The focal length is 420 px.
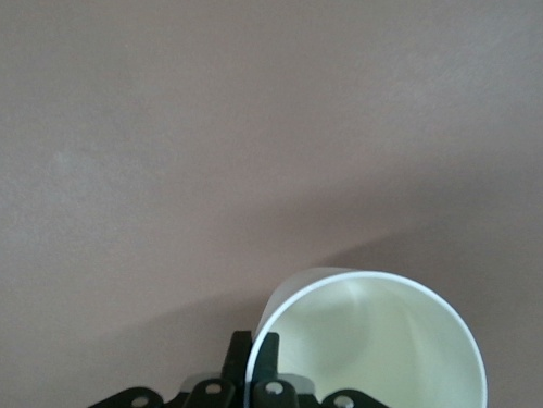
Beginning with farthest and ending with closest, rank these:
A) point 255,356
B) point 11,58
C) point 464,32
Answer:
point 464,32 > point 11,58 > point 255,356

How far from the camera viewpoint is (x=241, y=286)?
27.1 cm

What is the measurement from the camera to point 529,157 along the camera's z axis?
28.9cm

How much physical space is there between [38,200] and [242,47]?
0.523 feet

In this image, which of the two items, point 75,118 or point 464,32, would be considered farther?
point 464,32

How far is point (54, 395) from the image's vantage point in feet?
0.857

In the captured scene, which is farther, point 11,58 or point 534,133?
point 534,133

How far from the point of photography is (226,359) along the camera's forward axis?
0.141 metres

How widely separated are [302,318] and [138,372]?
12.4 cm

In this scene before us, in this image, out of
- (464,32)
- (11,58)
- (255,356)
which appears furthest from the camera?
(464,32)

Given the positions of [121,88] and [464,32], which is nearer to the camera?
[121,88]

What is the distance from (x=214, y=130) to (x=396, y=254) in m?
0.145

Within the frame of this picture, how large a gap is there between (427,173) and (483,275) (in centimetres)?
8.2

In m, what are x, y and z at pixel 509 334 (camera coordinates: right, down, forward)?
(0.167, 0.091, 0.288)

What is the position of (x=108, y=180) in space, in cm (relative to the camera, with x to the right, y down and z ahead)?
(-10.2, -1.5, 26.4)

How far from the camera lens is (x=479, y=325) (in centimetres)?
28.5

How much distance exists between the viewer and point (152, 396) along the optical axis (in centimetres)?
11.5

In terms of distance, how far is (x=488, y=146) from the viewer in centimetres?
28.6

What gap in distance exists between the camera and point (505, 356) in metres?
0.287

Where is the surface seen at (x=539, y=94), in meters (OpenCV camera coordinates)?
(0.187, -0.077, 0.290)

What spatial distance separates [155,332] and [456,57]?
0.887 ft

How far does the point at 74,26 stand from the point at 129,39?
0.111ft

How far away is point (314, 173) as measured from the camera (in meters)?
0.275
